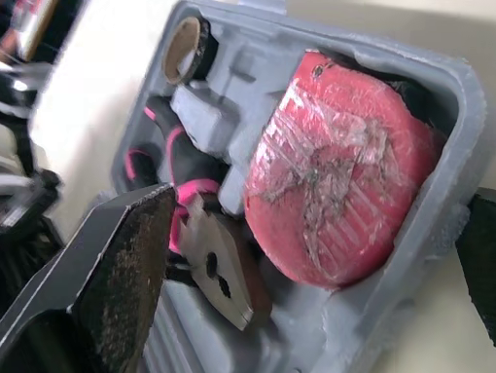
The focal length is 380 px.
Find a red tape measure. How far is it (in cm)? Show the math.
Pixel: (337, 191)
Opposite edges: (285, 273), (382, 83)
Apparent span = √((382 - 285)² + (273 - 83)²) = 213 px
Real span ≈ 5.6 cm
Depth = focal length × real span / apparent span = 380 × 5.6 / 213 = 10.0 cm
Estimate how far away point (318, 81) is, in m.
0.11
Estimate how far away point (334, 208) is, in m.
0.10
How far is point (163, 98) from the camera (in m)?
0.21
